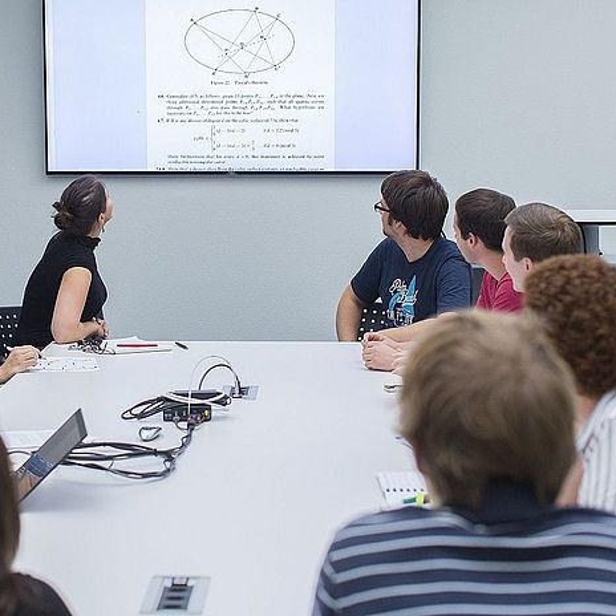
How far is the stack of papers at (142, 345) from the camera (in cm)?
443.8
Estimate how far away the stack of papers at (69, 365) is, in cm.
410.9
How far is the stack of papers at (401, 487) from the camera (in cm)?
262.5
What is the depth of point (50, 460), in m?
2.55
